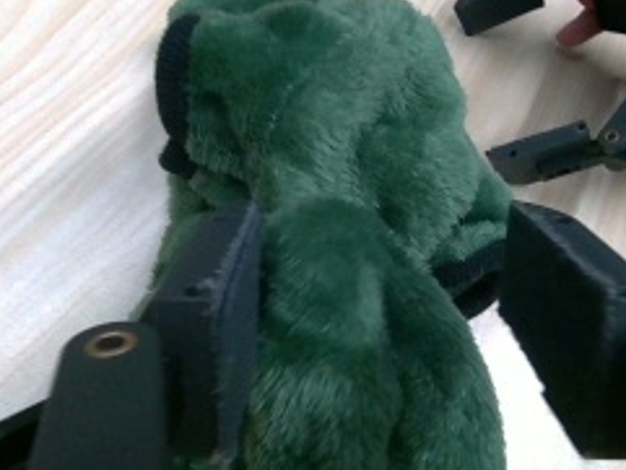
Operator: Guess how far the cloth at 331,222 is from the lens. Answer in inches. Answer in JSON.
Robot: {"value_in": 4.4}
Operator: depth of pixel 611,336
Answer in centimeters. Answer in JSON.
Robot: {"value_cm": 7.1}
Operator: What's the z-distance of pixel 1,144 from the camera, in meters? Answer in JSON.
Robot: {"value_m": 0.205}
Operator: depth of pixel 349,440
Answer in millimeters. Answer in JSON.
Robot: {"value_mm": 91}
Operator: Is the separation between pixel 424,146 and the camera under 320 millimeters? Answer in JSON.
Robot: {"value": true}
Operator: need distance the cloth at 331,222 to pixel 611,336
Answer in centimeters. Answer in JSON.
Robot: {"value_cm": 5.6}
